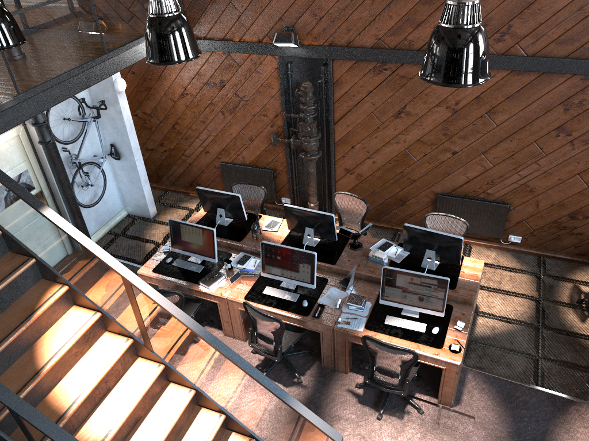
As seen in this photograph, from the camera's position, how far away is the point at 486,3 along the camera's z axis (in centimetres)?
599

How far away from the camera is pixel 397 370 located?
5.20m

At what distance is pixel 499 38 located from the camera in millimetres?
6146

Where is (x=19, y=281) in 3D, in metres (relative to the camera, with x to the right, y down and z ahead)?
(-2.20, 0.48, 4.08)

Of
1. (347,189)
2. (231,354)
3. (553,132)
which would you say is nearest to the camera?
(231,354)

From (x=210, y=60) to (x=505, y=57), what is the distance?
167 inches

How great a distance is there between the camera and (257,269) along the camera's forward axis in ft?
21.4

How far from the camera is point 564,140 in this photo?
6.52 metres

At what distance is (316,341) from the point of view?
21.2 feet

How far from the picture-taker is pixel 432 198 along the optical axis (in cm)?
773

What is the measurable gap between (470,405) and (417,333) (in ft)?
3.28

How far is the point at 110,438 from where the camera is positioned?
3.79 meters

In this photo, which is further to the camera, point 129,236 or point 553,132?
point 129,236

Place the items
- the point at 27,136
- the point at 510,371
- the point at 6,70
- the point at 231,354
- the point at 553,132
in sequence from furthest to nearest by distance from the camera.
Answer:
the point at 27,136
the point at 553,132
the point at 510,371
the point at 6,70
the point at 231,354

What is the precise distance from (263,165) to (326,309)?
11.4ft

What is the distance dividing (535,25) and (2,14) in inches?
220

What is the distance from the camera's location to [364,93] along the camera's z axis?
7.20 meters

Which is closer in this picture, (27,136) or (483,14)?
(483,14)

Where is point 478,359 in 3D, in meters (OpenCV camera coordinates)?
(2.19, 1.66, 6.07)

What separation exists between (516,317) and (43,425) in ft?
18.5

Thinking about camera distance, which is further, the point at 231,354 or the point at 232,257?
the point at 232,257

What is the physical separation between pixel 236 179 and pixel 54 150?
298cm

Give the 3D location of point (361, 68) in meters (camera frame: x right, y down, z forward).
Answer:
(0.92, -2.09, 7.01)
